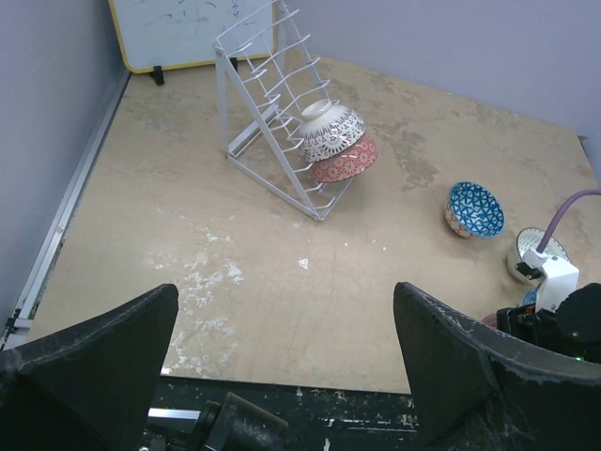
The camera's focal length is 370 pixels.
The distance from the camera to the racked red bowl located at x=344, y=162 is 0.541 metres.
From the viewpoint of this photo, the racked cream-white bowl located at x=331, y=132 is 0.520 metres away.
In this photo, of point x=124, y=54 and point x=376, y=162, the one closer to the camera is point x=124, y=54.
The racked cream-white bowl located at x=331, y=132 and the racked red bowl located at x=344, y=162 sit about 0.049 metres from each other.
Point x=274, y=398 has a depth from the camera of 0.484 metres.
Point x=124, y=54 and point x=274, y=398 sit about 0.593 metres from each other.
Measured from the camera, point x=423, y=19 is 0.770 metres away.
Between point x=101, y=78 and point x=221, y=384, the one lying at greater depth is point x=101, y=78.
